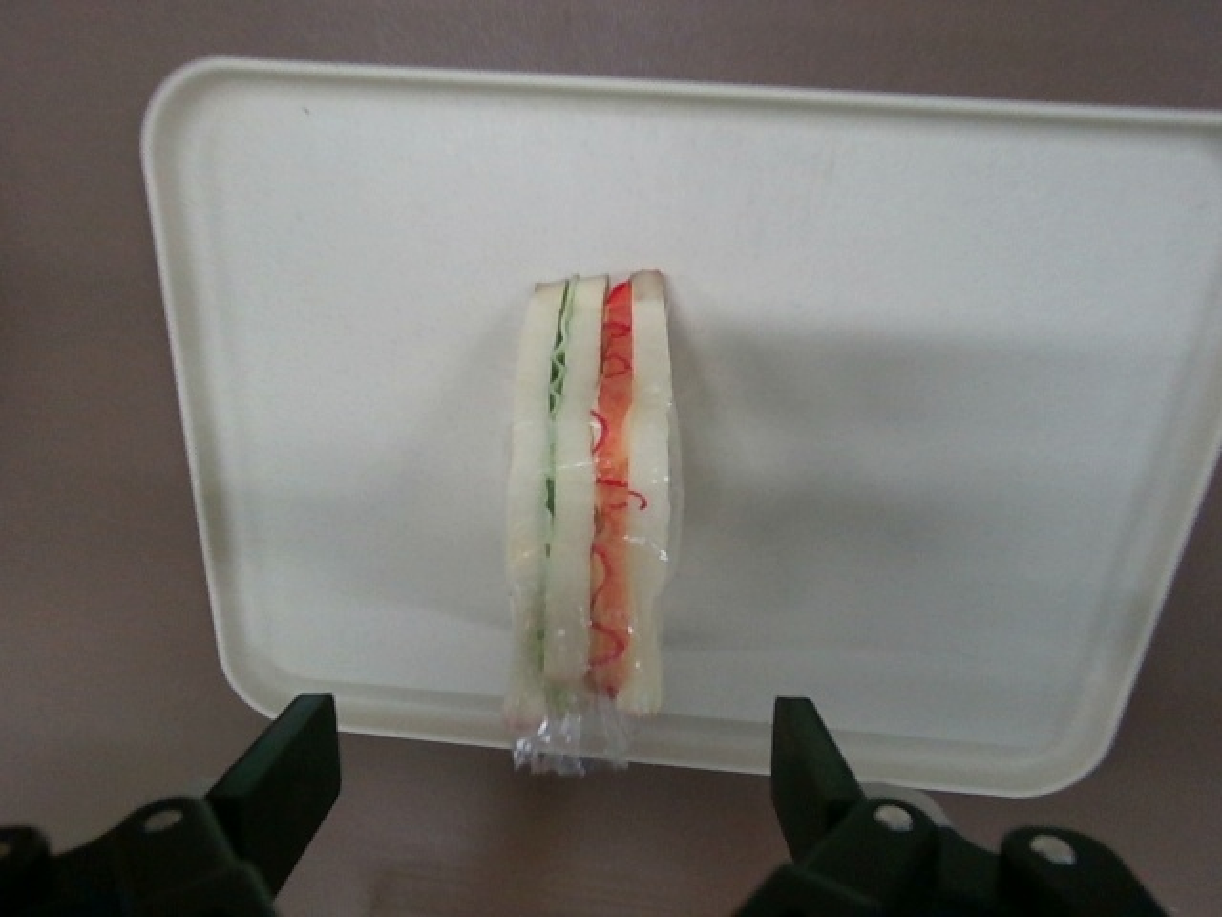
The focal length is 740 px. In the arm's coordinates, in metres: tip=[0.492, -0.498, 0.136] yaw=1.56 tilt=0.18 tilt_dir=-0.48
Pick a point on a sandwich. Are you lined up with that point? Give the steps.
Sandwich: at (590, 516)
Where the gripper would land: (584, 606)
Error right in the picture ≈ 0.001 m
Error up in the picture ≈ 0.020 m
Picture right, in the arm's axes = (cos(yaw), sin(yaw)) = (cos(1.56), sin(1.56)) = (0.011, 1.000)
Picture up, in the arm's axes = (-sin(yaw), cos(yaw)) = (-1.000, 0.011)
Move = error right × picture right + error up × picture up = 0.001 × (0.011, 1.000) + 0.020 × (-1.000, 0.011) = (-0.020, 0.001) m
New position = tip + move = (0.492, -0.498) + (-0.020, 0.001) = (0.472, -0.497) m
Length of the move = √((-0.020)² + 0.001²) = 0.02002 m
Lined up (within 0.02 m)? 0.02002 ≥ 0.02, so no
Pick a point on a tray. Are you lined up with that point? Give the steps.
Tray: at (917, 381)
Where the gripper would land: (584, 606)
Error right in the picture ≈ 0.112 m
Error up in the picture ≈ 0.044 m
Picture right, in the arm's axes = (cos(yaw), sin(yaw)) = (cos(1.56), sin(1.56)) = (0.011, 1.000)
Picture up, in the arm's axes = (-sin(yaw), cos(yaw)) = (-1.000, 0.011)
Move = error right × picture right + error up × picture up = 0.112 × (0.011, 1.000) + 0.044 × (-1.000, 0.011) = (-0.043, 0.112) m
New position = tip + move = (0.492, -0.498) + (-0.043, 0.112) = (0.449, -0.386) m
Length of the move = √((-0.043)² + 0.112²) = 0.120 m
Lined up (within 0.02 m)? 0.120 ≥ 0.02, so no
